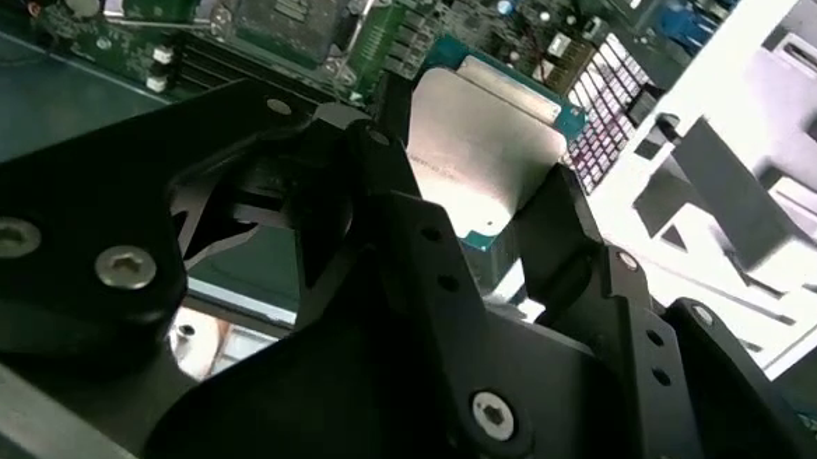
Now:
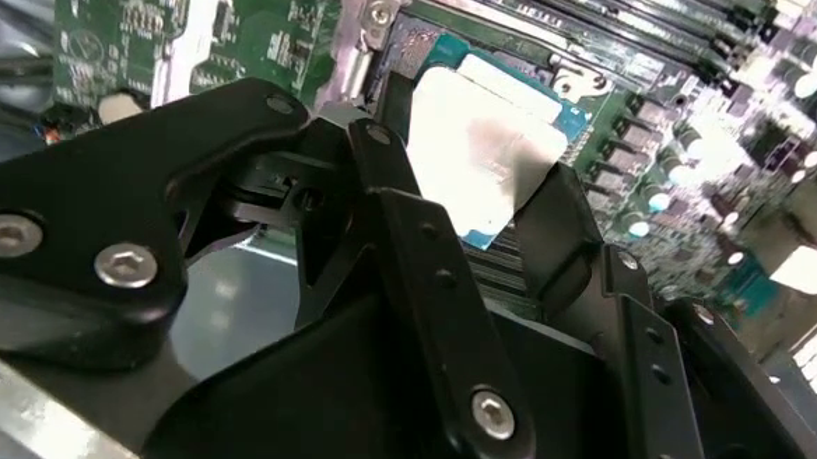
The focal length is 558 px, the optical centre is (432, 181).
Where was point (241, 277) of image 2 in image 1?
hidden
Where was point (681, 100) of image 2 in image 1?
[437, 14]
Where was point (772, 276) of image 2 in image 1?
hidden
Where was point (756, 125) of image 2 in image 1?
[486, 35]
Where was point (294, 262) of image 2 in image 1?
hidden
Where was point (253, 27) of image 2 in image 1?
out of view
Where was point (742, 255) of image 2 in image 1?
hidden
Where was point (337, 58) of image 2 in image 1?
out of view
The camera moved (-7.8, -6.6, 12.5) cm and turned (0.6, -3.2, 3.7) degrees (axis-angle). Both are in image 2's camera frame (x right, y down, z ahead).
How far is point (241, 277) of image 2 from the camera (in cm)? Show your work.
Match in image 1: hidden, so can't triangulate
Depth ≈ 22.5 cm
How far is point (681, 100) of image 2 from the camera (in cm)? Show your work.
Match in image 1: (437, 14)
Lens distortion: small
With the camera's turn undone = (437, 14) rotated by (-0.6, 3.2, -3.7) degrees = (458, 19)
Parallax in x = 458 - 681 = -223 px
Pixels from centre = 458 - 432 = 26 px
Depth = (focal length · move right - pixels from centre · move ahead) / parallax = (558 · (-7.8) - 26 · 12.5) / (-223) = (-4352.4 - 325) / (-223) = -4677.4 / (-223) = 21.0 cm
